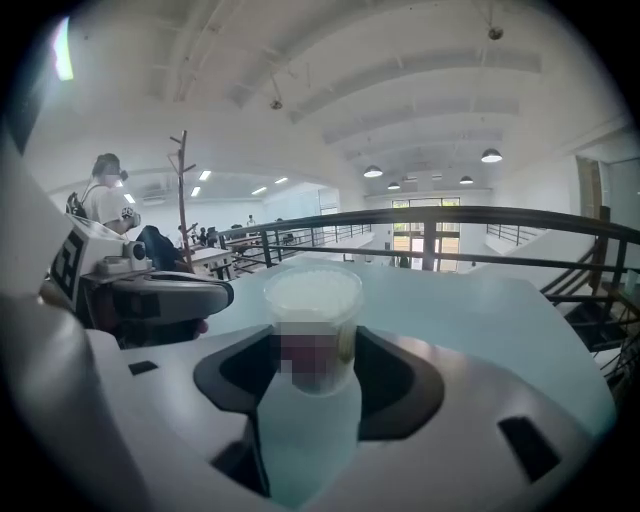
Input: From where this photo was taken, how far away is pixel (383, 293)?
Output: That's 18 in.
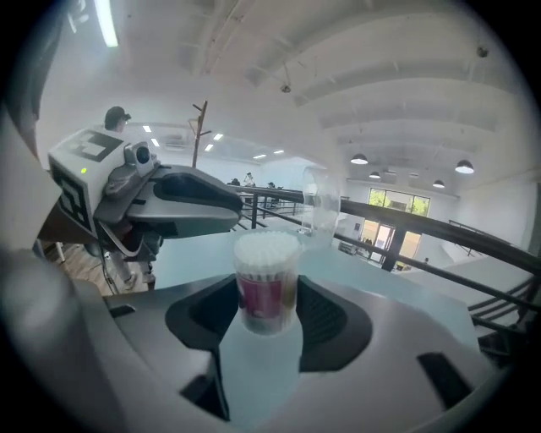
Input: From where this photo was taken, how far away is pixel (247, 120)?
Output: That's 107 in.
